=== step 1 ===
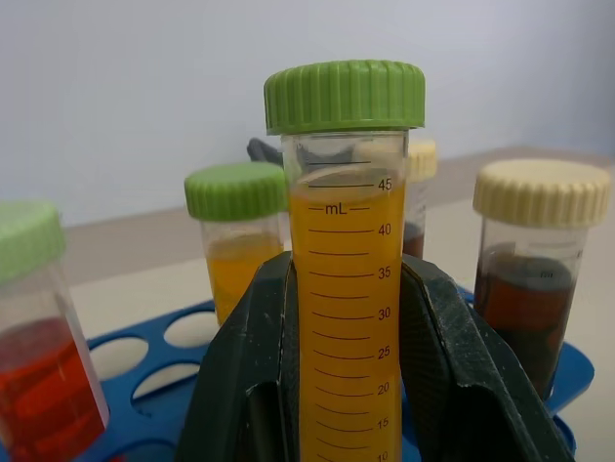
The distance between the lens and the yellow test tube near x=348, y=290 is 82 mm.
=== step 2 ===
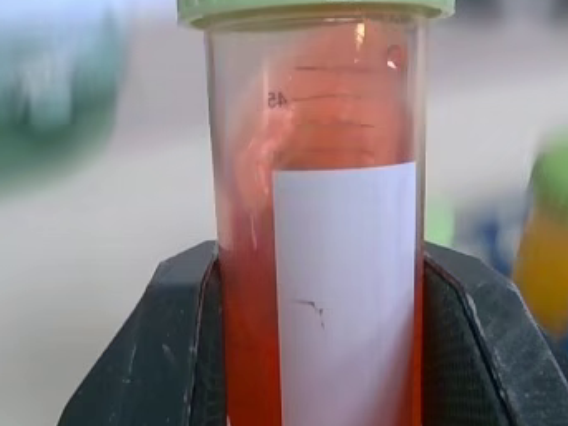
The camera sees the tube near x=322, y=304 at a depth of 77 mm.
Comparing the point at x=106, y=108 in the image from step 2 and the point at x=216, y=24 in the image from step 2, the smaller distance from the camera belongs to the point at x=216, y=24 in the image from step 2.
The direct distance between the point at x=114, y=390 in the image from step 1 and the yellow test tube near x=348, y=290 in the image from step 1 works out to 114 mm.
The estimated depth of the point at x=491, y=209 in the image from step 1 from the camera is 114 mm.
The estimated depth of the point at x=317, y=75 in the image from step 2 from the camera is 74 mm.
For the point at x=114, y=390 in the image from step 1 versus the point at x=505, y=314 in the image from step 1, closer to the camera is the point at x=505, y=314 in the image from step 1.
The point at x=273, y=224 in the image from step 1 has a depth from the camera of 138 mm.
